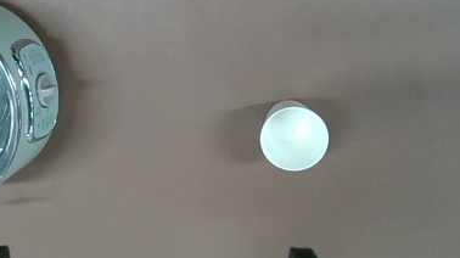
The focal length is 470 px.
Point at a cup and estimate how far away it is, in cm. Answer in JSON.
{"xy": [295, 135], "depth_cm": 54.4}
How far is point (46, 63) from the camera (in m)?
0.580
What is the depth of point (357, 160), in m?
0.626
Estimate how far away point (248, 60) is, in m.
0.614
